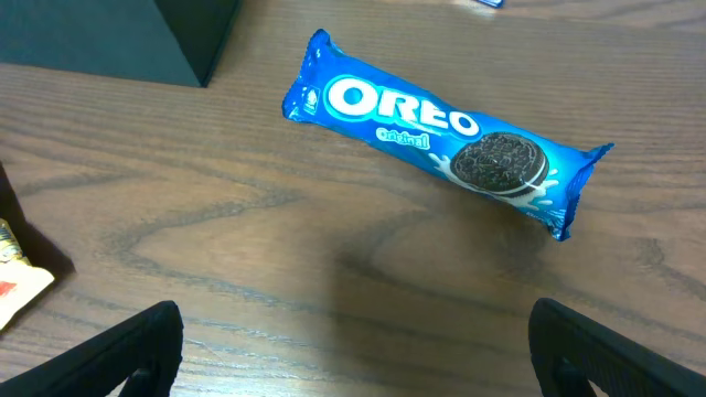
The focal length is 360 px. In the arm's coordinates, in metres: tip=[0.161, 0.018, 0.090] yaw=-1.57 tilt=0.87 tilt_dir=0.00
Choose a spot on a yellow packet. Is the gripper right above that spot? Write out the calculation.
Yellow packet: at (25, 279)
Where the gripper would land: (350, 346)
Offset right in the image ~ -0.171 m
Offset up in the image ~ 0.031 m
Image right, in the arm's axes = (cos(yaw), sin(yaw)) = (cos(-1.57), sin(-1.57)) = (0.001, -1.000)
Image up, in the arm's axes = (-sin(yaw), cos(yaw)) = (1.000, 0.001)
Move = offset right * image right + offset up * image up = -0.171 * (0.001, -1.000) + 0.031 * (1.000, 0.001) = (0.031, 0.171) m
Target = tip + move = (0.161, 0.018) + (0.031, 0.171) = (0.192, 0.189) m
Distance to move = sqrt(0.031**2 + 0.171**2) = 0.174 m
Lined up (within 0.02 m)? 0.174 >= 0.02, so no
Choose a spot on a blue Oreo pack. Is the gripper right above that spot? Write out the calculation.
Blue Oreo pack: at (509, 164)
Where the gripper would land: (350, 346)
Offset right in the image ~ 0.082 m
Offset up in the image ~ 0.086 m
Image right, in the arm's axes = (cos(yaw), sin(yaw)) = (cos(-1.57), sin(-1.57)) = (0.001, -1.000)
Image up, in the arm's axes = (-sin(yaw), cos(yaw)) = (1.000, 0.001)
Move = offset right * image right + offset up * image up = 0.082 * (0.001, -1.000) + 0.086 * (1.000, 0.001) = (0.086, -0.082) m
Target = tip + move = (0.161, 0.018) + (0.086, -0.082) = (0.247, -0.064) m
Distance to move = sqrt(0.086**2 + (-0.082)**2) = 0.119 m
Lined up (within 0.02 m)? 0.119 >= 0.02, so no
